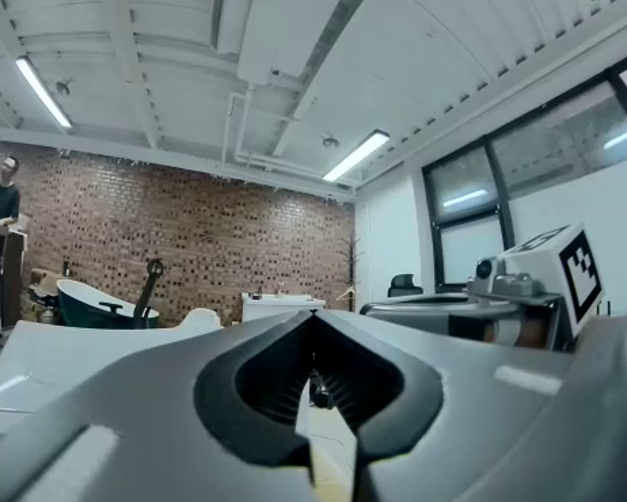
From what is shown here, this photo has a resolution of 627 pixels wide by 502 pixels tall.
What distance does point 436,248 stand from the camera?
2375mm

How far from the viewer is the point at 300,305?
8.680ft

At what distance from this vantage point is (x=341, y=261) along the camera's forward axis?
341.8 centimetres

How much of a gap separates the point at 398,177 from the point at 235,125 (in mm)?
2339

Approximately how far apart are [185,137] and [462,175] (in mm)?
3816

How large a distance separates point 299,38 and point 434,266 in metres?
2.719

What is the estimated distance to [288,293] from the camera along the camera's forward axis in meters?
3.003

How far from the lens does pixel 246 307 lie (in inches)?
96.34

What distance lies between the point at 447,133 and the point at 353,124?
113.1cm

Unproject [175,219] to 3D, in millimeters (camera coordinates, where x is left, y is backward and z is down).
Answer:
(1847, -2429, -372)

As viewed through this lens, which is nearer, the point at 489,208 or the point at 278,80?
the point at 278,80

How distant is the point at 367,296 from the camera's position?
313.7cm

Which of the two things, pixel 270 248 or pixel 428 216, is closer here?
pixel 428 216

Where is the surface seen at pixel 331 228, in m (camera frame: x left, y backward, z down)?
(-0.307, -3.404, -0.373)

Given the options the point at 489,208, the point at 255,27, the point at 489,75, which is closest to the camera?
the point at 255,27

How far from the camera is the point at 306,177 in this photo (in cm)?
324.6

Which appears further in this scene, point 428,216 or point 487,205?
point 428,216

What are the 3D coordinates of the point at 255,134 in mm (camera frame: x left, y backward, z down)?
(780, -2370, -1515)

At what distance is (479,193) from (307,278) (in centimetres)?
257.9

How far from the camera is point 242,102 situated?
177.8 centimetres

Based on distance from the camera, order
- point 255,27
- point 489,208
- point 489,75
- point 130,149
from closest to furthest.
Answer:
point 255,27 < point 489,75 < point 489,208 < point 130,149

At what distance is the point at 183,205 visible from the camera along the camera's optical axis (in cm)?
247.9

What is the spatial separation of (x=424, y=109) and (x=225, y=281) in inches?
128.36
